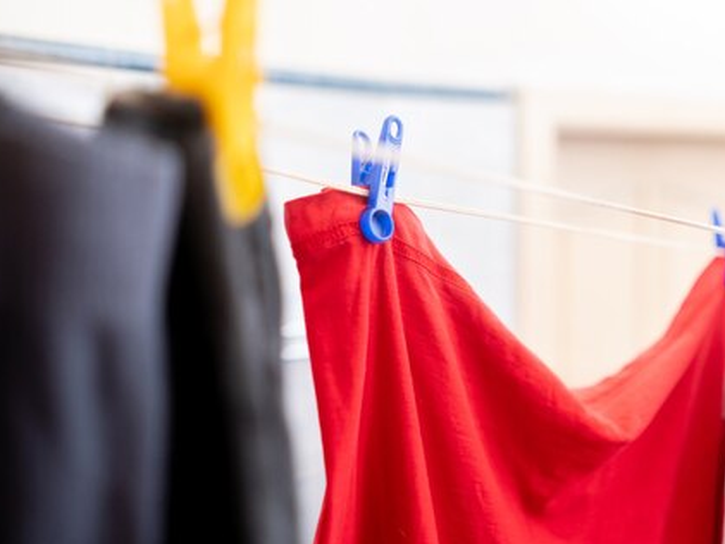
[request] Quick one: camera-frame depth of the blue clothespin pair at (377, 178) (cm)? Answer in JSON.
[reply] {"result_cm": 88.7}
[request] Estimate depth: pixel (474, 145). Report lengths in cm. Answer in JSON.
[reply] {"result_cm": 149.9}
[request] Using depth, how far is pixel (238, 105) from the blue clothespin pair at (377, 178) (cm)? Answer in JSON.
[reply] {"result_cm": 19.2}
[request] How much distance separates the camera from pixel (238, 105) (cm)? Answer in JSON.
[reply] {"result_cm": 70.2}
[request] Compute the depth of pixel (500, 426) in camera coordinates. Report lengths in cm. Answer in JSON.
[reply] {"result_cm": 98.1}
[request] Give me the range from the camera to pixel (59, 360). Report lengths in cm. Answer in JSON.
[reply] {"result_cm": 65.5}
